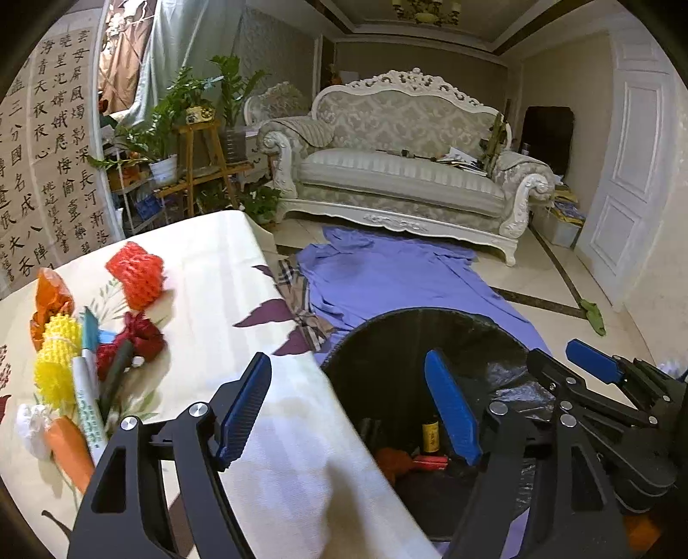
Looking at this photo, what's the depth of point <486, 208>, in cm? ~131 cm
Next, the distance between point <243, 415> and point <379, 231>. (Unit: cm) ~164 cm
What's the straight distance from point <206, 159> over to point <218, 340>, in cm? ~138 cm
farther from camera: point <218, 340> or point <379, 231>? point <379, 231>
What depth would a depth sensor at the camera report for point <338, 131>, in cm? ~183 cm
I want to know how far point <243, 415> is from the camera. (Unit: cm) ~8 cm
